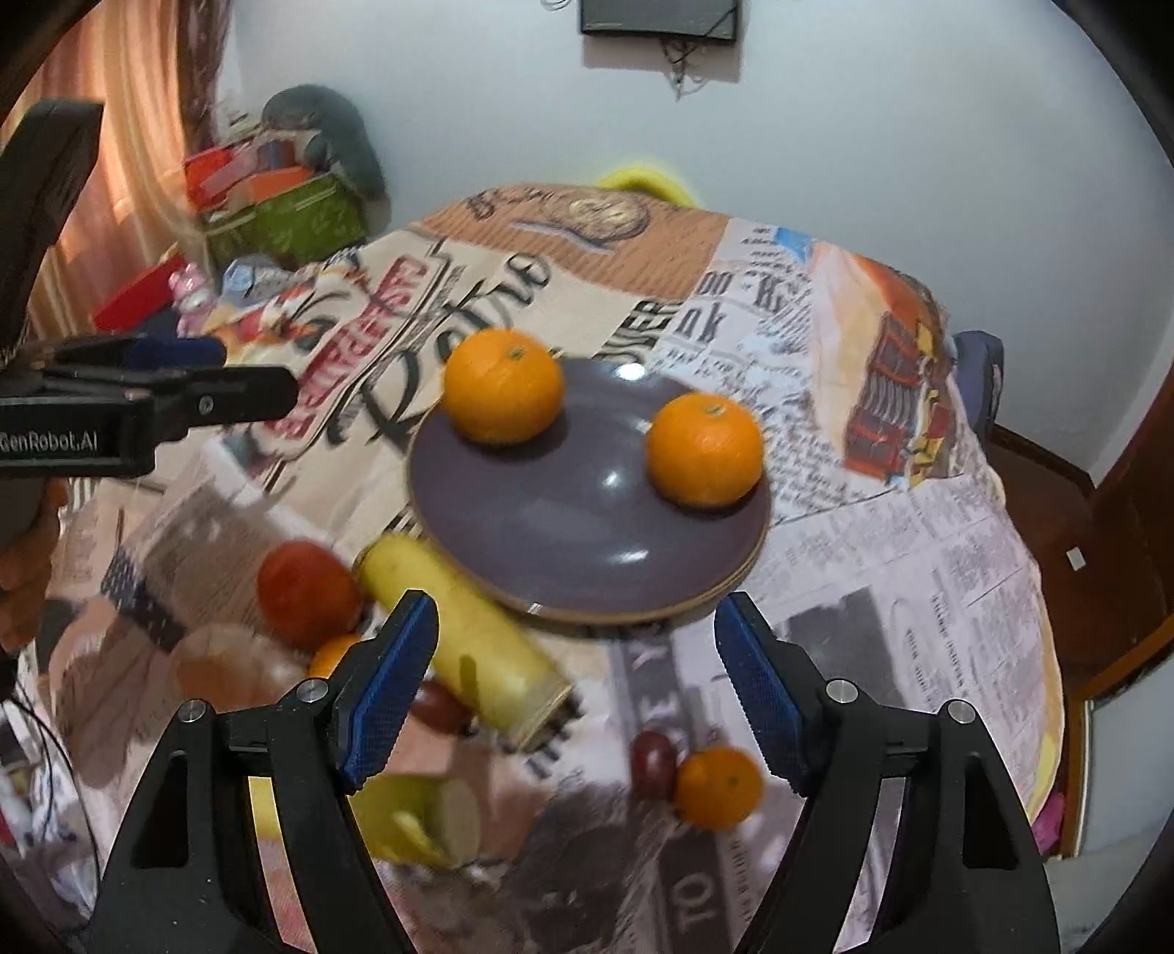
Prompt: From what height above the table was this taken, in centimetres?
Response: 18.7 cm.

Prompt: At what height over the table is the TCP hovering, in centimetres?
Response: 6.4 cm.

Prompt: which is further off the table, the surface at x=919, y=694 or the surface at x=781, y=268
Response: The surface at x=781, y=268.

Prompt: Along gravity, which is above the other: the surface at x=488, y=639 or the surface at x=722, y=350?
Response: The surface at x=488, y=639.

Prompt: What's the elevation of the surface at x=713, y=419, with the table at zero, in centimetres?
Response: 4.2 cm.

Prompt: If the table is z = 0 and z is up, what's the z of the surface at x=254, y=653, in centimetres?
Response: 2.2 cm.

